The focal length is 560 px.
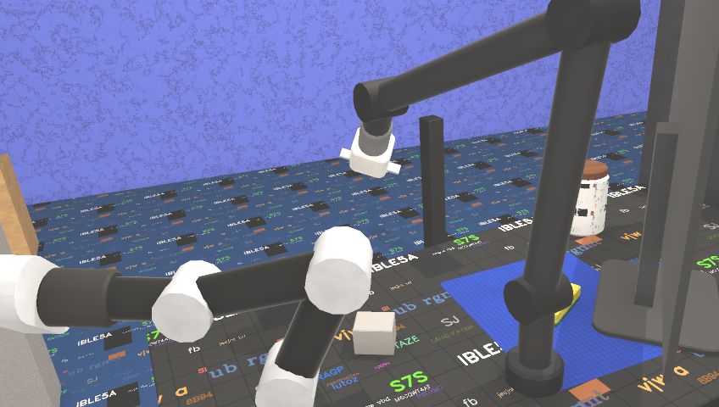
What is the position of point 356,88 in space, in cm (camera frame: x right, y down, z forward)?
(-0.4, -16.0, 77.6)

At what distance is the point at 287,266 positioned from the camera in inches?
18.74

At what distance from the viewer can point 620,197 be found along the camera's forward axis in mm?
1228

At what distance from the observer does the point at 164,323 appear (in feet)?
1.65

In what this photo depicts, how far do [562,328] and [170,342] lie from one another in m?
0.60

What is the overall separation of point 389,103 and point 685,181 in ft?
1.18

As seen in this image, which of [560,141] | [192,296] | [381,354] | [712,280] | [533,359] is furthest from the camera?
[712,280]

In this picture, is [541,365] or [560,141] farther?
[541,365]

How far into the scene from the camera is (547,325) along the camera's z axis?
2.211 feet

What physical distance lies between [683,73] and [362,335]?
58.7cm

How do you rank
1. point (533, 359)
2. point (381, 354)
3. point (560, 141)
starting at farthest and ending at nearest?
point (381, 354) → point (533, 359) → point (560, 141)

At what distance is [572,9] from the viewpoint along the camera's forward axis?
1.617 ft

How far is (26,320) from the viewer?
0.48 m

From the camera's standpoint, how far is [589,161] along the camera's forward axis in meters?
1.08

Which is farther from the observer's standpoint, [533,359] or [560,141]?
[533,359]

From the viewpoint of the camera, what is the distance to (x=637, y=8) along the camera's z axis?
1.635ft

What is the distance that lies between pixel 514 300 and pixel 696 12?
42.6 centimetres

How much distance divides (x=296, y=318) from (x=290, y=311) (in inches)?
17.52

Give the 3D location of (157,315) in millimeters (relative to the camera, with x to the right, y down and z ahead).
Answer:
(-181, 100, 499)

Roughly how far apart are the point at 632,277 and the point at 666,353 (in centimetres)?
37.7

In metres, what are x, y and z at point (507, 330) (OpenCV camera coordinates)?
(0.221, 0.189, 0.833)

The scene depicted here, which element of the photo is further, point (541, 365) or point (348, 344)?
point (348, 344)

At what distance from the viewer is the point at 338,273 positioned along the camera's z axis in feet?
1.47
